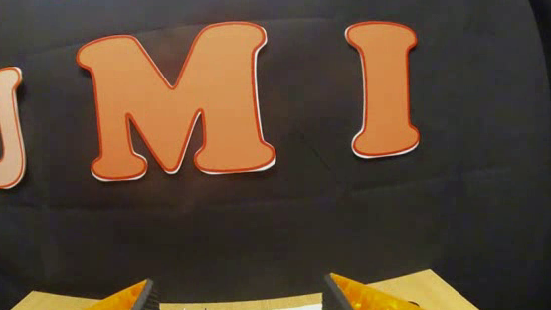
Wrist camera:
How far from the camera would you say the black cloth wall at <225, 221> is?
61.6 centimetres
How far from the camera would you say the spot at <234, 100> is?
55.0 centimetres
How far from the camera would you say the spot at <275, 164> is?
59.8 centimetres
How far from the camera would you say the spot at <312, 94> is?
57.6 centimetres
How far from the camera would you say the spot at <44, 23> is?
47.4 centimetres
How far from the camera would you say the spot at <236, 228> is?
62.3 centimetres
